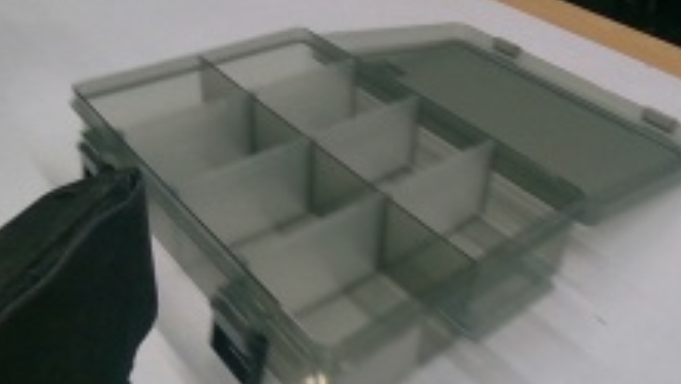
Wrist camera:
Question: If I'm looking through this camera, how far away is the point at (165, 205) in cm? Say it as you would aloud.
Answer: twenty-six centimetres

Question: So how far away from us is the point at (85, 103) in this picture in cm? Say it as you would aloud.
Answer: thirty centimetres

Question: how far away is the point at (270, 277) from the camera in this shot
Report lengths in cm. Say it as you would aloud.
Answer: twenty-four centimetres

Question: How far does the camera sit from the point at (394, 128) in cm? Say it as you would aloud.
Answer: thirty-two centimetres

Question: How far is the point at (552, 122) from me, looking through this camera in cm? Say it as you would aloud.
Answer: thirty-eight centimetres

Question: Taking 70 centimetres as the threshold, is the point at (577, 252) beyond it from the camera?
Answer: no

Question: Depth reading at the point at (468, 69) in cm? Say it as you would aloud.
Answer: forty-two centimetres

Question: how far the point at (394, 128) from the point at (270, 277)
Report lengths in cm. Say it as you would aloud.
Answer: eleven centimetres

